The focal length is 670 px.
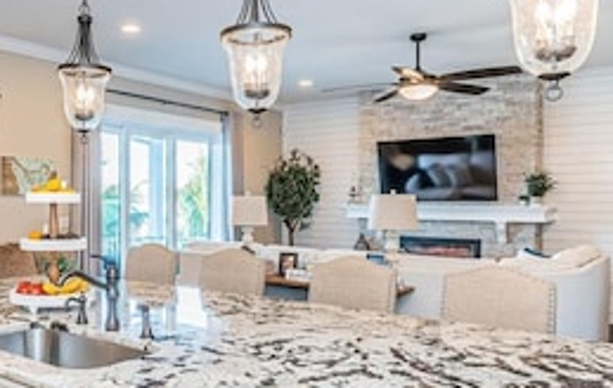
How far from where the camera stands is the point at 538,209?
8269 millimetres

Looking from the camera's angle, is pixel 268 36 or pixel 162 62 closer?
pixel 268 36

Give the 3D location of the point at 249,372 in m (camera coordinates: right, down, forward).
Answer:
(-0.16, 0.50, 1.83)

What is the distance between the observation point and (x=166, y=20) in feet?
18.3

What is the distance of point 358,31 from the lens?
6327 mm

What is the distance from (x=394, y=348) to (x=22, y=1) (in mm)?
4033

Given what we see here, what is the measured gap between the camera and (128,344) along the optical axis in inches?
85.6

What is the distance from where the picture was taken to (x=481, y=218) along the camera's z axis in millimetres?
8557

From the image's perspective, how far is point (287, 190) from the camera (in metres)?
9.49

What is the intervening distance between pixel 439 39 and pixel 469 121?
2.30 m

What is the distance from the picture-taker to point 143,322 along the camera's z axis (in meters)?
2.37

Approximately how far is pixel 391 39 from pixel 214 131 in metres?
2.96

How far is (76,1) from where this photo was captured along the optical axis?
4.91 metres

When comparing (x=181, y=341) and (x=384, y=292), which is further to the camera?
(x=384, y=292)

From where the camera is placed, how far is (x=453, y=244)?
29.1 ft

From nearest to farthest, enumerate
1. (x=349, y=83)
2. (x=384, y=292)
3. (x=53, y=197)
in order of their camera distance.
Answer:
(x=53, y=197) → (x=384, y=292) → (x=349, y=83)

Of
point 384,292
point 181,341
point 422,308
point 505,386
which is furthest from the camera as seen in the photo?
point 422,308

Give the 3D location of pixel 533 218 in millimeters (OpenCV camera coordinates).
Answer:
(2456, 329, 8291)

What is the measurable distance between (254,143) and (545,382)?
777 centimetres

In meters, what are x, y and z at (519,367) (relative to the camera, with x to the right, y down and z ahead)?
(0.60, 0.52, 2.08)

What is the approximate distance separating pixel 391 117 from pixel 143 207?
136 inches

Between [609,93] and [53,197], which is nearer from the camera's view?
[53,197]

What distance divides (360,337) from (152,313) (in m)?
0.89
